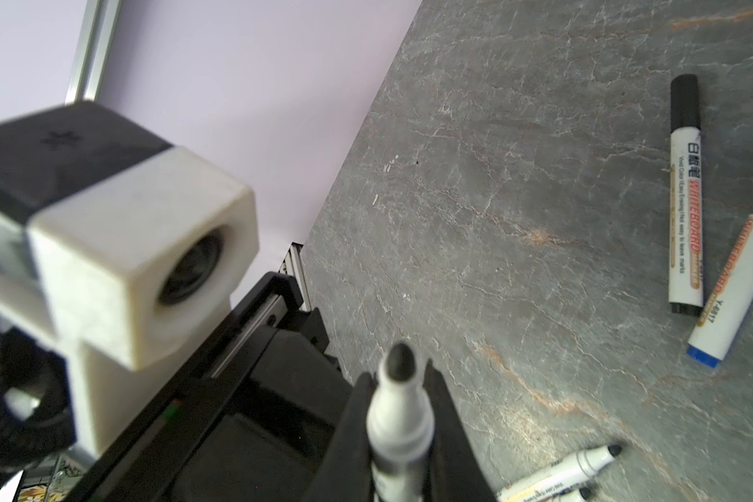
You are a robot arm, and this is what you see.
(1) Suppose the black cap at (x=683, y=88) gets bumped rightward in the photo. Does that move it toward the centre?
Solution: no
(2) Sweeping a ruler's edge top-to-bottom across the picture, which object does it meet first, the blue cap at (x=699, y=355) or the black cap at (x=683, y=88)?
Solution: the black cap
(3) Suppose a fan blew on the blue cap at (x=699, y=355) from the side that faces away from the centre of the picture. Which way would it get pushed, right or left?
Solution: left
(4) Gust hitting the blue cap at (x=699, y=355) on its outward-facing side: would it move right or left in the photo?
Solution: left
